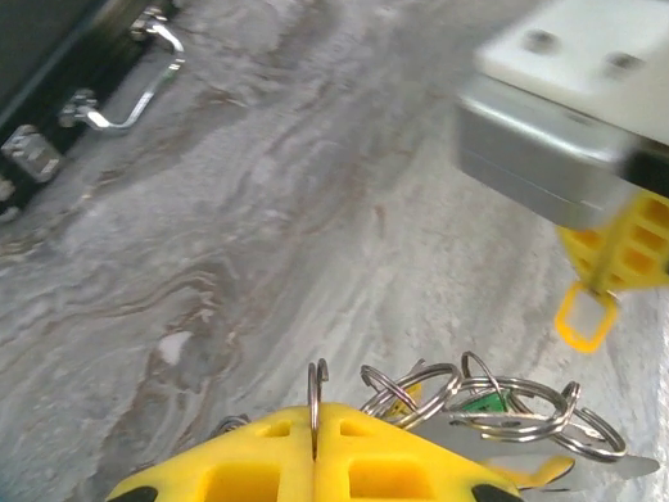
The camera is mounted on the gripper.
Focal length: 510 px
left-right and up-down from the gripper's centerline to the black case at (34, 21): Left by 0.212 metres, up by 0.063 metres
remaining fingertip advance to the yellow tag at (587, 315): 0.117 metres
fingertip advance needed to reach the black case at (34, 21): 0.346 metres
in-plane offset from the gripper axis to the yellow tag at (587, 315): Right by 0.121 metres, down by 0.050 metres
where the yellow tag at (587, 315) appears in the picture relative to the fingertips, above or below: Above
